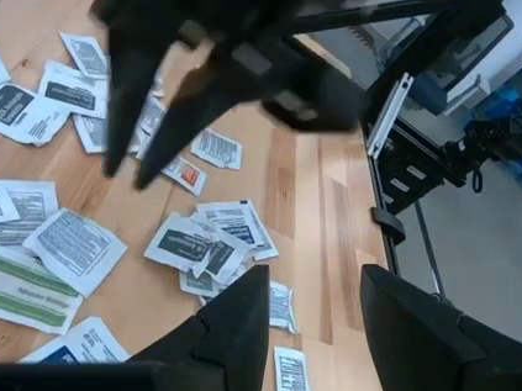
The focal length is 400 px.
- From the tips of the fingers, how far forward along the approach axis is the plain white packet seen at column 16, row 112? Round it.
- Around 20 centimetres forward.
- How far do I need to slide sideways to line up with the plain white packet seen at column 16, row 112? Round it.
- Probably 21 centimetres left.
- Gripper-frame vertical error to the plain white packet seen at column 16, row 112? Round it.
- Go 3 centimetres up.
